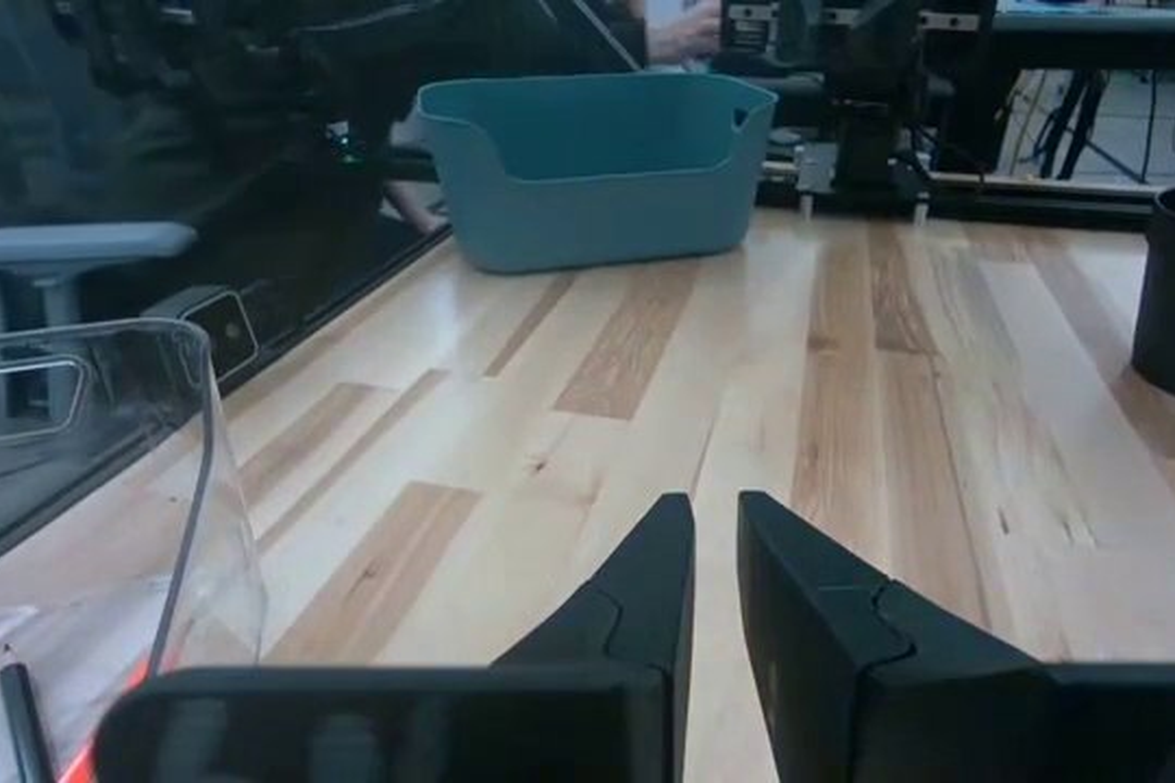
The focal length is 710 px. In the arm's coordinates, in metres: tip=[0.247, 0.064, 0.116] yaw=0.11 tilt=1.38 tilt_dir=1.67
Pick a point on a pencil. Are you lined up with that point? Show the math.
Pencil: at (18, 694)
Where the gripper would land if lowered straight down: below the picture
Error right in the picture ≈ -0.212 m
Error up in the picture ≈ 0.062 m
Picture right, in the arm's axes = (cos(yaw), sin(yaw)) = (cos(0.11), sin(0.11)) = (0.994, 0.110)
Picture up, in the arm's axes = (-sin(yaw), cos(yaw)) = (-0.110, 0.994)
Move = error right × picture right + error up × picture up = -0.212 × (0.994, 0.110) + 0.062 × (-0.110, 0.994) = (-0.218, 0.038) m
New position = tip + move = (0.247, 0.064) + (-0.218, 0.038) = (0.029, 0.102) m
Distance to move = √((-0.218)² + 0.038²) = 0.221 m
Lined up (within 0.02 m)? 0.221 ≥ 0.02, so no
